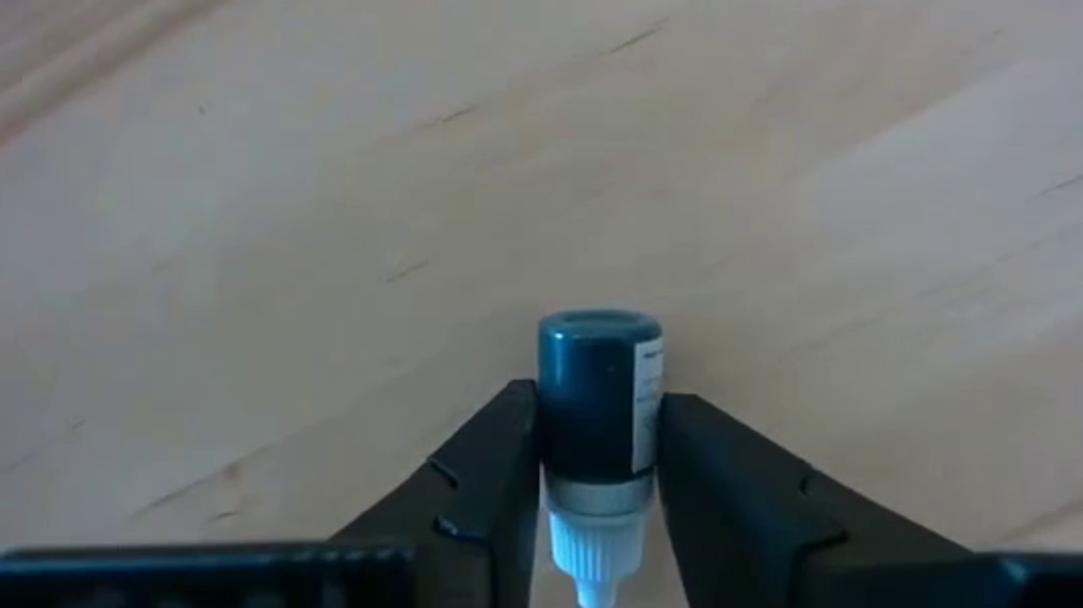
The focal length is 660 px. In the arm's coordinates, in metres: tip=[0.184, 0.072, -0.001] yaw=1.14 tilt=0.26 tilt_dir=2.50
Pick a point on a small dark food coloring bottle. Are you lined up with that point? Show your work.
Small dark food coloring bottle: at (599, 384)
Going straight down, the gripper lands at: (604, 416)
Gap right in the picture ≈ -0.002 m
Gap up in the picture ≈ 0.008 m
Picture right, in the arm's axes = (cos(yaw), sin(yaw)) = (cos(1.14), sin(1.14)) = (0.418, 0.909)
Picture up, in the arm's axes = (-sin(yaw), cos(yaw)) = (-0.909, 0.418)
Move = gap right × picture right + gap up × picture up = -0.002 × (0.418, 0.909) + 0.008 × (-0.909, 0.418) = (-0.008, 0.002) m
Target = tip + move = (0.184, 0.072) + (-0.008, 0.002) = (0.176, 0.074) m
Distance to move = √((-0.008)² + 0.002²) = 0.008 m
Lined up (within 0.02 m)? 0.008 < 0.02, so yes
